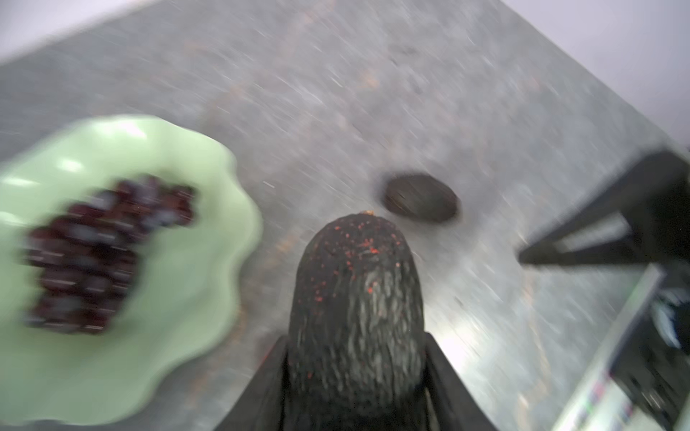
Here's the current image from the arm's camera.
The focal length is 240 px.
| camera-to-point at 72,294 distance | 18.6 centimetres |
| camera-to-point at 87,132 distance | 22.0 centimetres |
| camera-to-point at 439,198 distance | 24.8 centimetres |
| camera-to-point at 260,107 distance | 31.7 centimetres |
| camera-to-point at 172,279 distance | 24.1 centimetres |
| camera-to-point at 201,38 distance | 34.5 centimetres |
